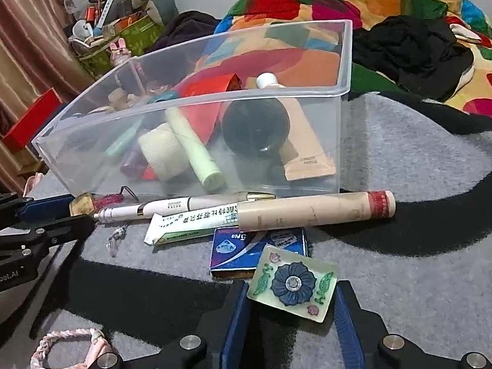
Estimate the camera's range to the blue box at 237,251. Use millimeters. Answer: Maybe 139mm.
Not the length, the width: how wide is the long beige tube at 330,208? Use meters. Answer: That'd be about 0.015m.
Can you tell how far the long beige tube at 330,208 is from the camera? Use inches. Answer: I'd say 5.4in.
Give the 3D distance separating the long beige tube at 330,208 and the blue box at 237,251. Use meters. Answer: 0.051m or so.
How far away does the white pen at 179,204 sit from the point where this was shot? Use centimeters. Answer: Depth: 16.7cm.
